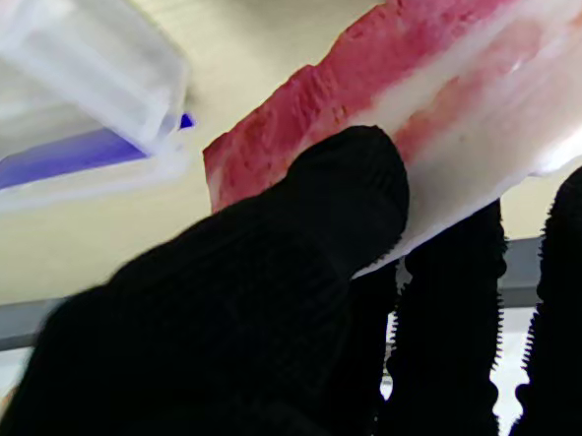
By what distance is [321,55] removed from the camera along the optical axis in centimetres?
30.1

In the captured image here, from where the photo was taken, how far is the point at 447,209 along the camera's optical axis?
0.364 ft

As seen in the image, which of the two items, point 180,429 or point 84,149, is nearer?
point 180,429

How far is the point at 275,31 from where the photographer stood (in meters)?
0.29

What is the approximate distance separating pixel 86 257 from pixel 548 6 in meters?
0.60

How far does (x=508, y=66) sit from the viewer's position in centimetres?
10.5

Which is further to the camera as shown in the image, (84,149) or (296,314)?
(84,149)

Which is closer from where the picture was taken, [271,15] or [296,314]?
[296,314]

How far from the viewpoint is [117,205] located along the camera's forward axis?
0.49 meters

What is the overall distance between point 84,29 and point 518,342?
0.42 meters

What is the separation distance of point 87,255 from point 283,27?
42.7cm

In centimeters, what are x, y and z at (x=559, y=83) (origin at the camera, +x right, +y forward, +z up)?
(5.3, 9.9, 2.7)

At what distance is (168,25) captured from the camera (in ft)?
0.97

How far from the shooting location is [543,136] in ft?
0.33

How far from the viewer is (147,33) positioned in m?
0.29

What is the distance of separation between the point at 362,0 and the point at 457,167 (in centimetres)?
17.9

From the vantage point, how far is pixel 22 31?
0.23 meters

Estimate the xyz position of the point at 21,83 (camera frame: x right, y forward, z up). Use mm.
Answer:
(-158, 347, 81)

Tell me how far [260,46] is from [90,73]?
9.3cm

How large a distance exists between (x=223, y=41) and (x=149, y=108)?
0.06 m

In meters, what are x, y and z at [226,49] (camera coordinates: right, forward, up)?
(-0.034, 0.307, 0.094)
